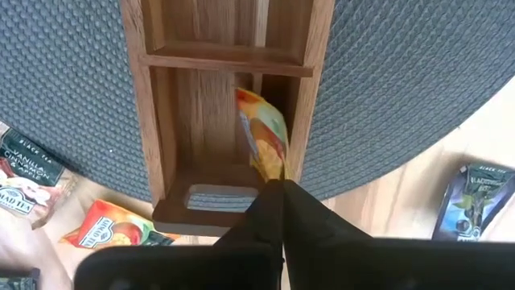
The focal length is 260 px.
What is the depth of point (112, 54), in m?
0.151
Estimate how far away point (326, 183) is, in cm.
19.5
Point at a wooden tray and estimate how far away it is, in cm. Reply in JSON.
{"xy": [159, 121], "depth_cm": 12.0}
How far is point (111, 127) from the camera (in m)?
0.174
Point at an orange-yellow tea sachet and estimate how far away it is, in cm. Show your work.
Pixel: (262, 132)
Edges: (246, 136), (285, 127)
Span in pixels = sqrt((285 - 246)^2 + (136 - 127)^2) = 40 px
Actual span: about 1.9 cm
Distance = focal length * actual span / span in pixels = 260 * 1.9 / 40 = 12.3 cm
